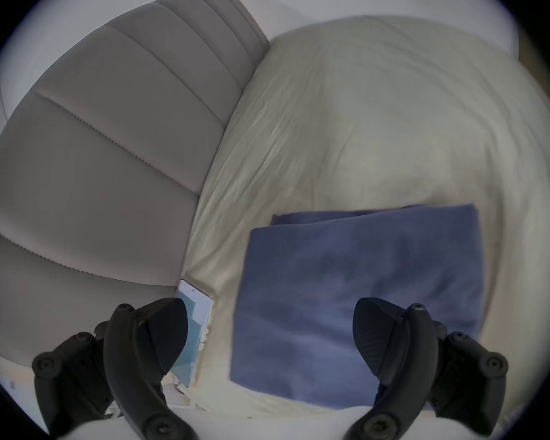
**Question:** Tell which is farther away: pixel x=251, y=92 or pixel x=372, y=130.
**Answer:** pixel x=251, y=92

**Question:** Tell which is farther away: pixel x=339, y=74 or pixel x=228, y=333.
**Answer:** pixel x=339, y=74

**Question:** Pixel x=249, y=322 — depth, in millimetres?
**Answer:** 179

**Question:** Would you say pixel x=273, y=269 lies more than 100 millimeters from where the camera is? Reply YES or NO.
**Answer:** YES

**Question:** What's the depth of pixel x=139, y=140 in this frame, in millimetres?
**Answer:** 184

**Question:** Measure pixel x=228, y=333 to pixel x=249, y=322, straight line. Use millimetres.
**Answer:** 41

